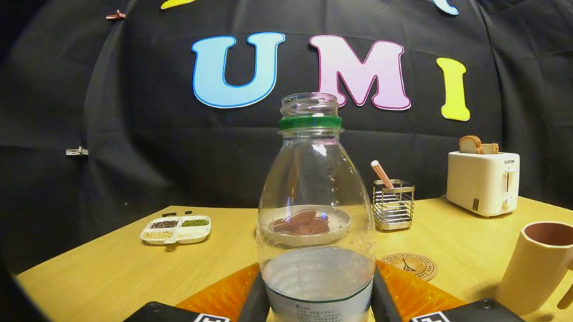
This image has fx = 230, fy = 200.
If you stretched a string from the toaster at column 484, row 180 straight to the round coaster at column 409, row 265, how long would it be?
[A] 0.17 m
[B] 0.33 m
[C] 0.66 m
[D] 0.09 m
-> B
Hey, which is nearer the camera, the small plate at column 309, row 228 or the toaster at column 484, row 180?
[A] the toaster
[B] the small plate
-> B
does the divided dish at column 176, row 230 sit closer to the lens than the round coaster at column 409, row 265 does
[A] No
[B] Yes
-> A
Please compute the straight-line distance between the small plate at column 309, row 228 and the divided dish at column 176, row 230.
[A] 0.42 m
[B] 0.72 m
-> A
